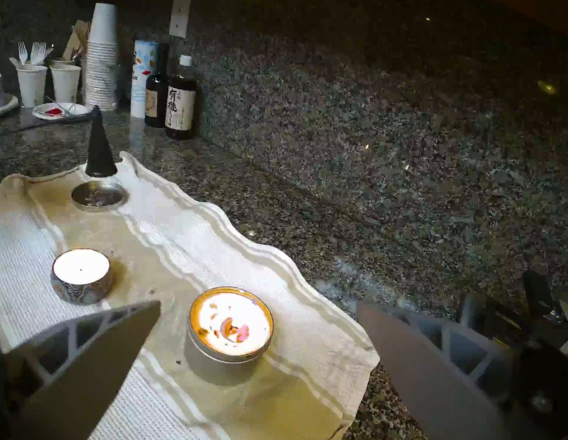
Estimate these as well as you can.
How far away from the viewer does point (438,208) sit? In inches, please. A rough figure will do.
21 inches.
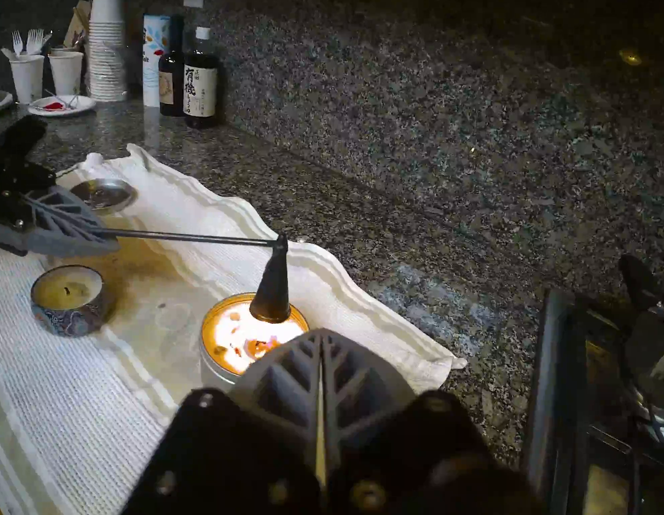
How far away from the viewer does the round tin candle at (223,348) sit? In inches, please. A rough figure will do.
9 inches.
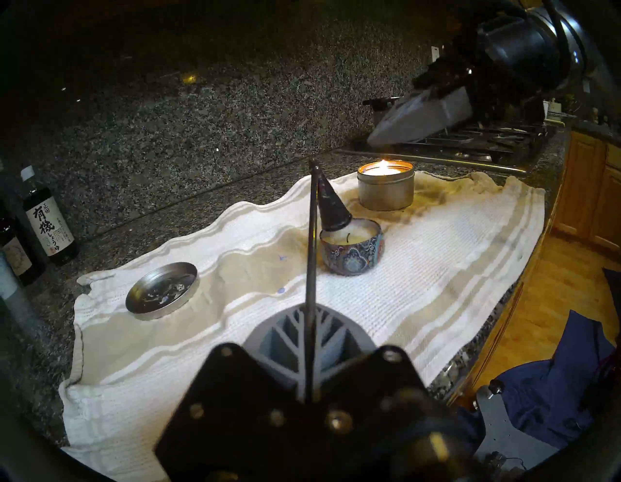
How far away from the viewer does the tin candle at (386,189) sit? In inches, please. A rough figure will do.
12 inches.
